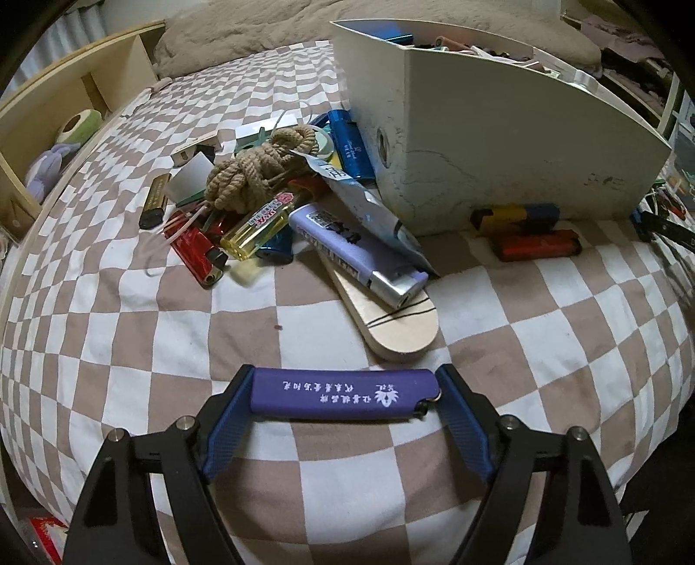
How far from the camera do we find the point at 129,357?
0.386ft

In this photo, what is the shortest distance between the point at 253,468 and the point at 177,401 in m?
0.05

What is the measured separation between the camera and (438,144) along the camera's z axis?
102 millimetres

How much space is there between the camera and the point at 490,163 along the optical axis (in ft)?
0.37

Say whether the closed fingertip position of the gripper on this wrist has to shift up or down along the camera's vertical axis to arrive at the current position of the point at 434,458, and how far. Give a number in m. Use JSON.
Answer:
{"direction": "down", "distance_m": 0.032}

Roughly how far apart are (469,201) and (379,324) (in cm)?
9.3

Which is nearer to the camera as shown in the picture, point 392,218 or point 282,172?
point 392,218

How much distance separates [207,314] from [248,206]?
70mm

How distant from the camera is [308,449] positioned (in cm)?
9.8

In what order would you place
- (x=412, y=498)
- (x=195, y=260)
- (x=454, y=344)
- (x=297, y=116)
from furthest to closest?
(x=297, y=116) → (x=195, y=260) → (x=454, y=344) → (x=412, y=498)

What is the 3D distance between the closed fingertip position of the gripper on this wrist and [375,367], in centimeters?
2.0

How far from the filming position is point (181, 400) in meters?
0.11

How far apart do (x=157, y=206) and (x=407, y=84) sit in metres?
0.21

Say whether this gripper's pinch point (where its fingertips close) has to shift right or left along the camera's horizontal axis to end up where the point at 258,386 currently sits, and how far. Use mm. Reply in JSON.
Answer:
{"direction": "left", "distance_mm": 36}

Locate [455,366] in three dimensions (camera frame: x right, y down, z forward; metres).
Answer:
(0.052, 0.032, 0.115)

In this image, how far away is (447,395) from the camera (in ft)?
0.32

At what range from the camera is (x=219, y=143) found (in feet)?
0.74

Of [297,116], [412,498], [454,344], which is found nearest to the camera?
[412,498]

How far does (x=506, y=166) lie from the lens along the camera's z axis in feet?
0.37

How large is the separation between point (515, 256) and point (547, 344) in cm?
5.8

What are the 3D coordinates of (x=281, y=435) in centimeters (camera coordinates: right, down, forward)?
(-2.7, 5.9, 10.1)

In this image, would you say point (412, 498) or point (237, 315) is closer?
point (412, 498)

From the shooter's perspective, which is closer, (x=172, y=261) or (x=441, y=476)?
(x=441, y=476)

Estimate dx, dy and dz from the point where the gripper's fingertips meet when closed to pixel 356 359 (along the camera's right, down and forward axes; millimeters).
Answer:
(6, -7, -11)

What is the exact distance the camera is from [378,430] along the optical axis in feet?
0.34

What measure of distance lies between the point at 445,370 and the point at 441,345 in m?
0.02

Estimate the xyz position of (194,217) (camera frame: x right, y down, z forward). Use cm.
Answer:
(-10.2, -5.4, 15.5)
